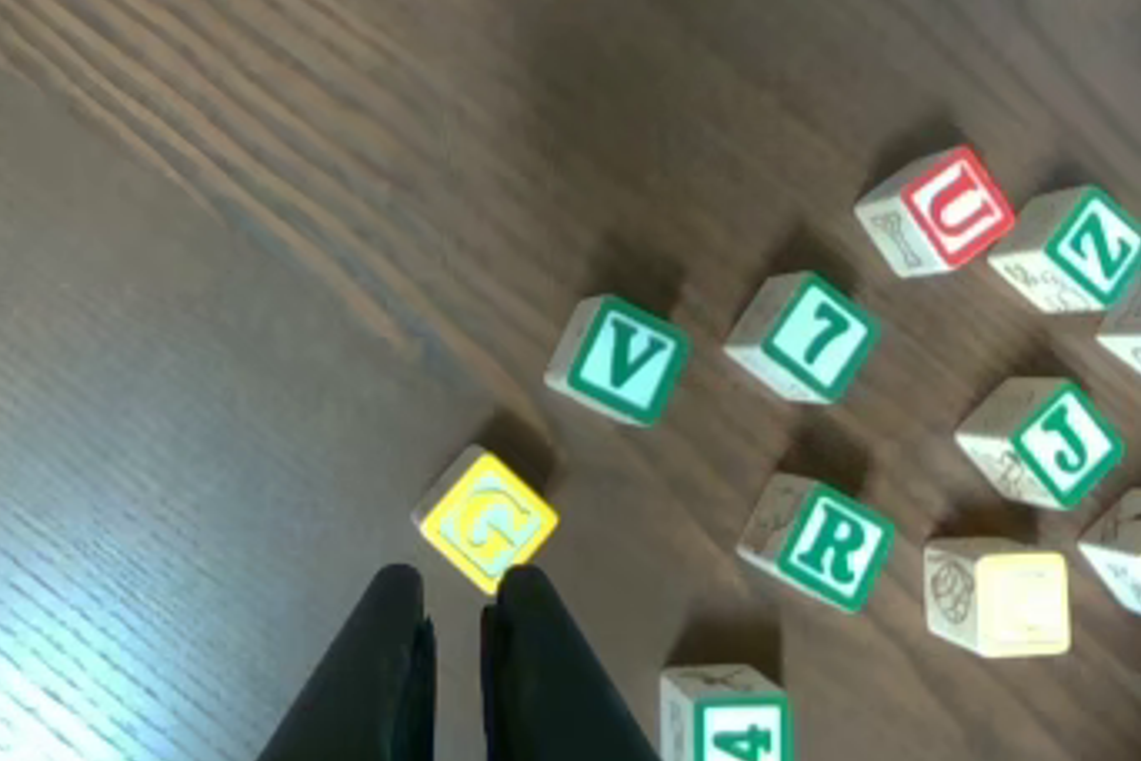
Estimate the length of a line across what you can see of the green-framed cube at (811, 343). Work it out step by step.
Physical span ≈ 3.7 cm
Opposite edges: (755, 301), (853, 375)
Span in pixels = √((853 − 755)² + (375 − 301)²) = 123 px
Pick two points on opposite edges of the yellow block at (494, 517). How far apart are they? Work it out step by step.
Physical span ≈ 2.9 cm
Opposite edges: (455, 561), (524, 485)
Span in pixels = √((524 − 455)² + (561 − 485)²) = 103 px
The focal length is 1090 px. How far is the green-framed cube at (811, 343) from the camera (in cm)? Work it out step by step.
Depth = focal length × physical span / span in pixels = 1090 × 3.7 / 123 = 32.8 cm
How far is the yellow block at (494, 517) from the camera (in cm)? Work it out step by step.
Depth = focal length × physical span / span in pixels = 1090 × 2.9 / 103 = 30.7 cm
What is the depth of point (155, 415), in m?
0.331
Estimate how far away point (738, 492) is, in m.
0.351
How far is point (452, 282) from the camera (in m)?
0.347
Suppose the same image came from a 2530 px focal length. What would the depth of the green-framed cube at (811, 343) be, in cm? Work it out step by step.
Depth = focal length × physical span / span in pixels = 2530 × 3.7 / 123 = 76.1 cm
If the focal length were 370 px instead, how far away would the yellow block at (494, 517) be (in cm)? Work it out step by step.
Depth = focal length × physical span / span in pixels = 370 × 2.9 / 103 = 10.4 cm
